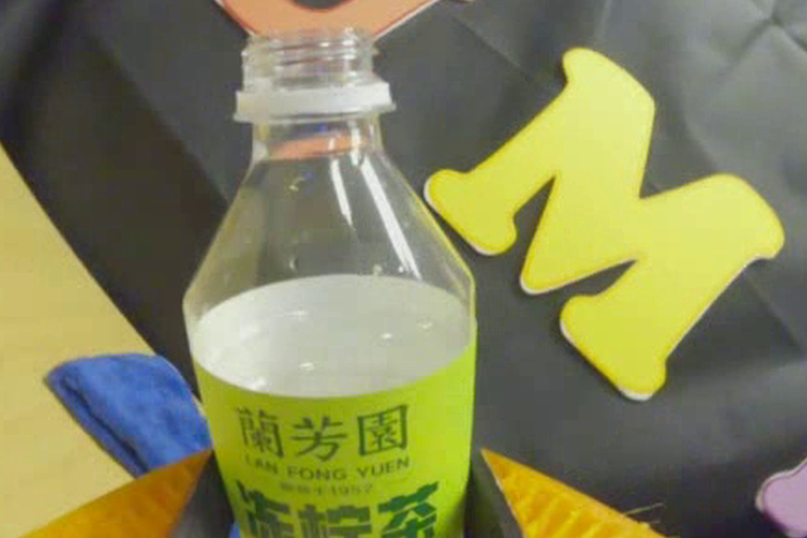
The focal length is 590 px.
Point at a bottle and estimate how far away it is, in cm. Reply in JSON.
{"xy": [328, 297], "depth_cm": 10.8}
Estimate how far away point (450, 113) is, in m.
0.665
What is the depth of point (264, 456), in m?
0.109
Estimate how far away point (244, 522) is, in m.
0.122
